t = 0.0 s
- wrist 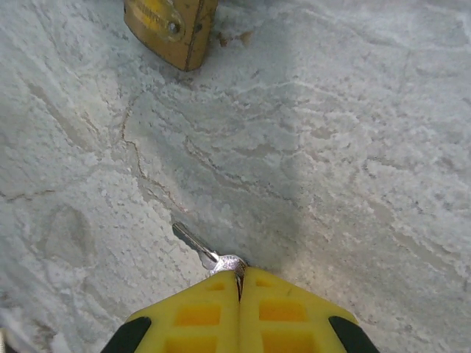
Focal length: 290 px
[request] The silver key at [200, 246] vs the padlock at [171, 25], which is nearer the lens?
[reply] the padlock
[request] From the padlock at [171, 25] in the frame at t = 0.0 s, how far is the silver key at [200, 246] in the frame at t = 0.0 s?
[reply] Estimated: 7.2 cm.
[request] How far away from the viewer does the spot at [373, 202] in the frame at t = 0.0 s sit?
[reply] It's about 8.0 cm away.
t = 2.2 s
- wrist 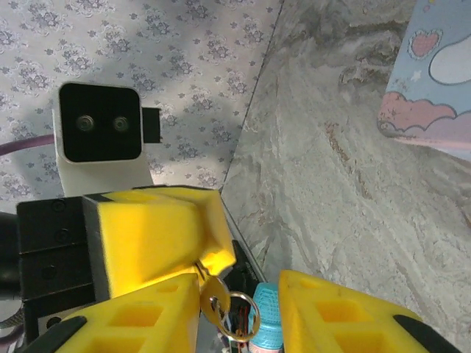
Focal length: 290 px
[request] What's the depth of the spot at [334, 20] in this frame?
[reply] 37.8 cm.
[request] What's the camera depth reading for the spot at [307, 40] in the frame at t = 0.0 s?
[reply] I'd say 8.1 cm.
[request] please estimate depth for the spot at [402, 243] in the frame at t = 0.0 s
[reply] 7.8 cm from the camera.
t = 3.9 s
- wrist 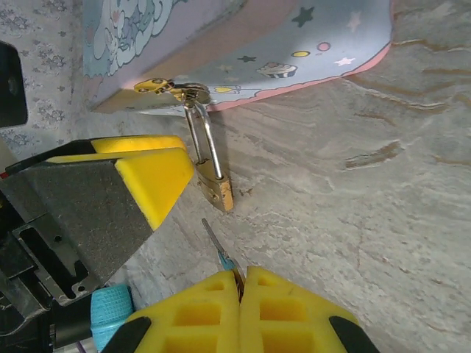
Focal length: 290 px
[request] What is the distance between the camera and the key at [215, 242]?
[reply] Depth: 20.6 cm.
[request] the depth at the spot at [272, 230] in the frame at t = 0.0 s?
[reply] Close to 9.2 cm.
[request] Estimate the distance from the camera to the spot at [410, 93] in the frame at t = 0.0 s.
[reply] Roughly 7.3 cm from the viewpoint.
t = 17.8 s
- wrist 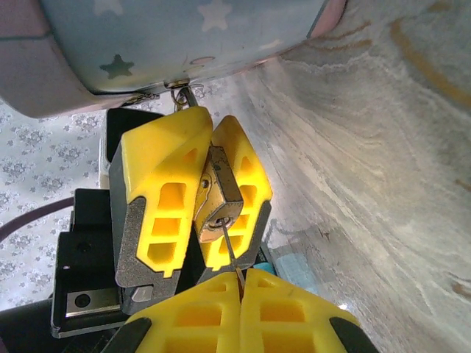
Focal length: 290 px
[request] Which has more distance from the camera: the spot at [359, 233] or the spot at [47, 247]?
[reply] The spot at [47, 247] sits farther back.
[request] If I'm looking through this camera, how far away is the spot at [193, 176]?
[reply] Roughly 10.0 cm.
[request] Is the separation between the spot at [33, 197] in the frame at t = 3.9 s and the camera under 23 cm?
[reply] Yes.
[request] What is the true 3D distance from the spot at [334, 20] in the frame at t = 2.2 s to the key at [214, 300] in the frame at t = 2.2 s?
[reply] I'd say 40.0 cm.
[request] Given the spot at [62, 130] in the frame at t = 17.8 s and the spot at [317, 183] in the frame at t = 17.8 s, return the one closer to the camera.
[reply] Looks like the spot at [317, 183] in the frame at t = 17.8 s.
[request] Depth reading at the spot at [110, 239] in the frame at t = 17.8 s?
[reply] Around 14.1 cm.
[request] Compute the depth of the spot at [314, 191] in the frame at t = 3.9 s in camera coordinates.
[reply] Estimated at 14.2 cm.
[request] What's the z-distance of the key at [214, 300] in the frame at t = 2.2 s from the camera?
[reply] Maybe 9.5 cm.
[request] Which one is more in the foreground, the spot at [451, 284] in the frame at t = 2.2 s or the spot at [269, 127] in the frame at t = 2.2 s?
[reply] Going with the spot at [451, 284] in the frame at t = 2.2 s.
